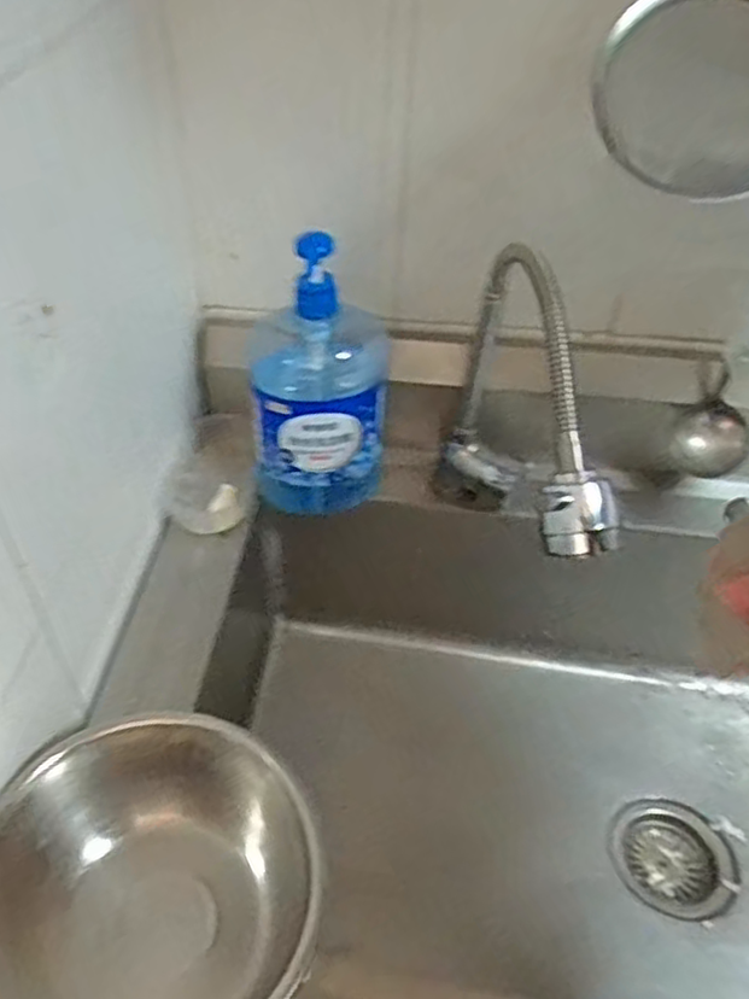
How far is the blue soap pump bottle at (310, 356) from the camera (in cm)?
71.6
